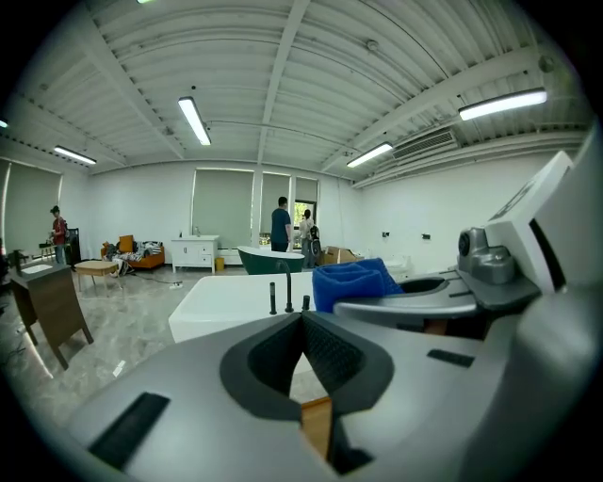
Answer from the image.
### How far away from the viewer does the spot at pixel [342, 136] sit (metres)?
2.371 m

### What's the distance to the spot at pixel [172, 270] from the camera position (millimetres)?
2594 mm

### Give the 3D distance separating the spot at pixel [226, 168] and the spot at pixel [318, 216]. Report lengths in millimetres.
2851 mm

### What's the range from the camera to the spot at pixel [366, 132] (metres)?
2.069 m

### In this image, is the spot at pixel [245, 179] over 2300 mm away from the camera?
yes

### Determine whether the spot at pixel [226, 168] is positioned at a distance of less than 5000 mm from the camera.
yes

